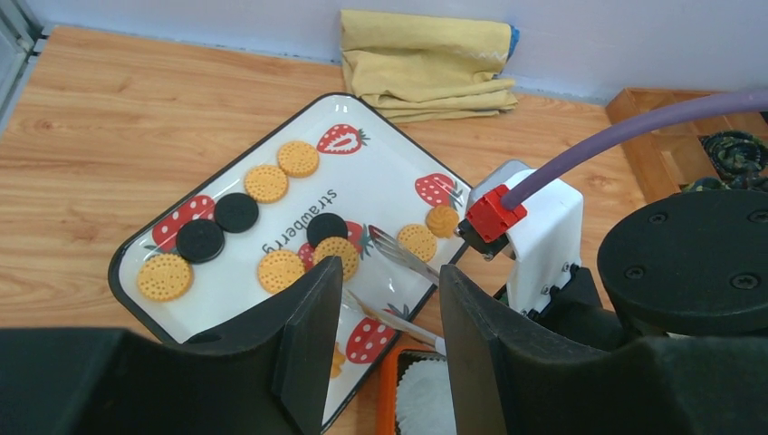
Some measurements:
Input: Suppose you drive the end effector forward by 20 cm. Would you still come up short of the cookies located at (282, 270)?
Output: No
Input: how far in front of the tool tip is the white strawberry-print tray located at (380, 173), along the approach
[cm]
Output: 27.9 cm along the approach axis.
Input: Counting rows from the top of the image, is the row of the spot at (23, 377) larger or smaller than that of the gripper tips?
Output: The row number is larger for the spot at (23, 377).
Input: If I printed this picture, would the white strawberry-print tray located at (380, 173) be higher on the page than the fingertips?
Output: Yes.
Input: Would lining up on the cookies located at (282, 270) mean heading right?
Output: No
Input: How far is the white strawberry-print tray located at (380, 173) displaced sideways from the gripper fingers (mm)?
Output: About 17 mm left, I think.
